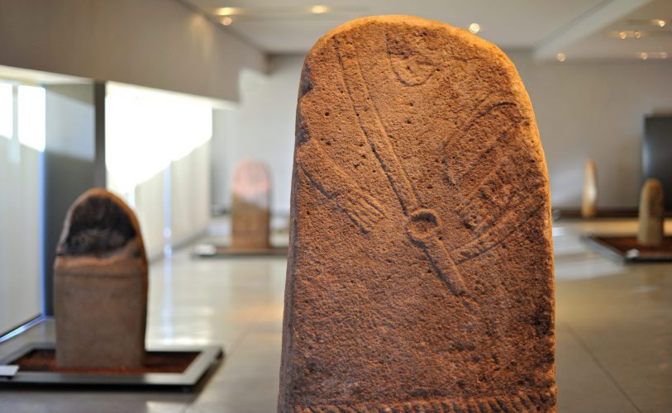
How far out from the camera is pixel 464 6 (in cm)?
961

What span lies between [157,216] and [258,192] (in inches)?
58.2

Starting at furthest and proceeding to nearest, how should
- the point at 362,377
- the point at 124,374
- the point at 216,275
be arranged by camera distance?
the point at 216,275, the point at 124,374, the point at 362,377

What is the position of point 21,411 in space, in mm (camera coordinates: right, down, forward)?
(-1945, 1269, 4859)

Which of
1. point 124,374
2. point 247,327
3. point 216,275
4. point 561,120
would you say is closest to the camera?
point 124,374

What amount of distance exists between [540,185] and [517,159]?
134mm

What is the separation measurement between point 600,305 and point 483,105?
532 cm

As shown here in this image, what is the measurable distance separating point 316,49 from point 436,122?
0.55m

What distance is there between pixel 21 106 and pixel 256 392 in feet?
11.4

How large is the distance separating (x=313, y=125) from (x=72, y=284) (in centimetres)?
314

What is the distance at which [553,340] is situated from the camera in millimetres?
3051

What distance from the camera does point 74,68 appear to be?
6.27 m

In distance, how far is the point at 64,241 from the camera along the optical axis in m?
5.56

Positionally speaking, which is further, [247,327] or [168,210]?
[168,210]

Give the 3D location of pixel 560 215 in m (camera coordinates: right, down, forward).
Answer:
(4.10, 0.17, 14.41)

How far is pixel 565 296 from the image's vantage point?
8.32 meters

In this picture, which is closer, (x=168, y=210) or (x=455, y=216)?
(x=455, y=216)

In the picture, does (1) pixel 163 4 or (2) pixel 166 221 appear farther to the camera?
(2) pixel 166 221

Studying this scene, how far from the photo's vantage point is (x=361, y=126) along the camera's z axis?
119 inches

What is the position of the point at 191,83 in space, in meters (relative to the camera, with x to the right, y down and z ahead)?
(-1.74, -1.48, 9.45)

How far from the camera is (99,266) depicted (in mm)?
5473

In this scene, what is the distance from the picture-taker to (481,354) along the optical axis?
3.02m

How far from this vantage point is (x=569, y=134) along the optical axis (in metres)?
14.5
